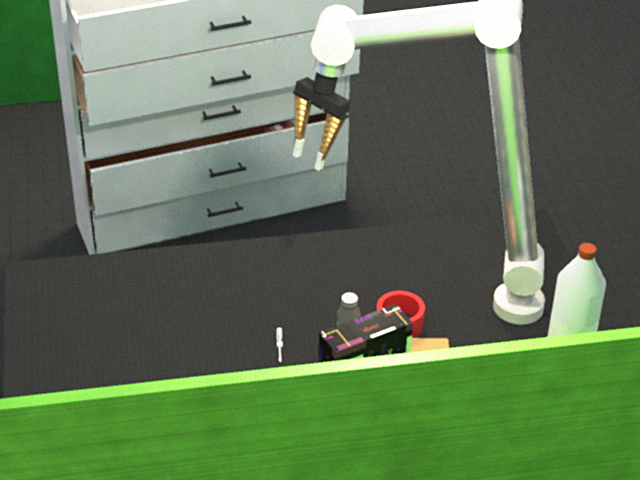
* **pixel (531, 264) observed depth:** 2.62 m
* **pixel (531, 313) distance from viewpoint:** 2.69 m
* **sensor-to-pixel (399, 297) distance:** 2.70 m
